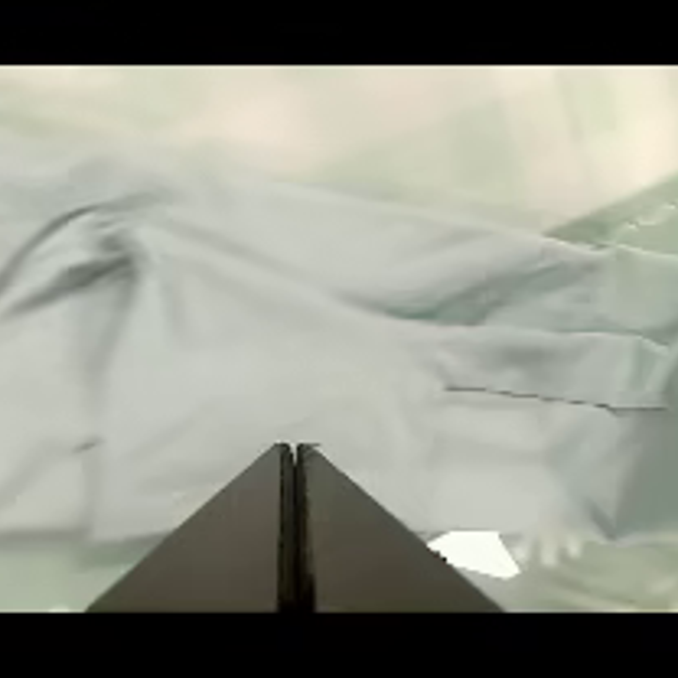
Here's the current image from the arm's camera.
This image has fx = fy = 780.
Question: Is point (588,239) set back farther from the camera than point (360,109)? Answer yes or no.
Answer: Yes

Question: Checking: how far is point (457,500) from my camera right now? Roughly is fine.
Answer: 0.45 m

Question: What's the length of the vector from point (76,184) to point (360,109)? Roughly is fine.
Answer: 0.15 m

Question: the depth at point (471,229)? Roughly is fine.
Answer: 0.44 m

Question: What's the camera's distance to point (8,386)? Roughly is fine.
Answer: 0.35 m

